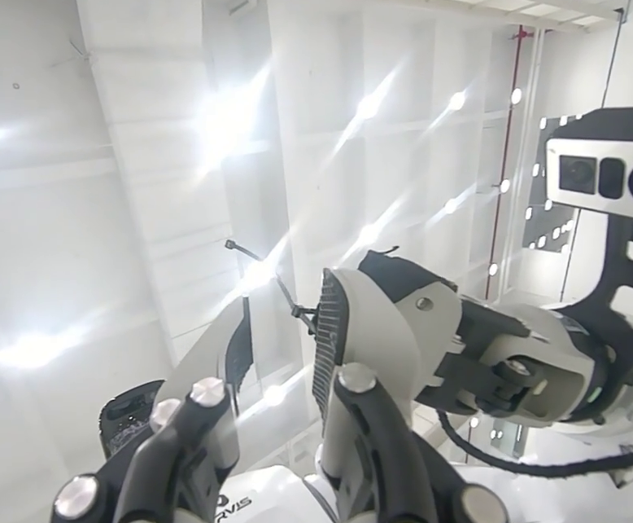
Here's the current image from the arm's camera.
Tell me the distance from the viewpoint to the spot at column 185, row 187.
243.2 cm

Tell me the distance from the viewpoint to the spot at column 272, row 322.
362.7 cm

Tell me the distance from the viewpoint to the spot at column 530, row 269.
653.7 cm

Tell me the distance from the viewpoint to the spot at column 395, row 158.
404.6 cm

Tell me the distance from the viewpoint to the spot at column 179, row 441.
7.7 cm

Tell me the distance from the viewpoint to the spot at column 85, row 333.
228.3 cm

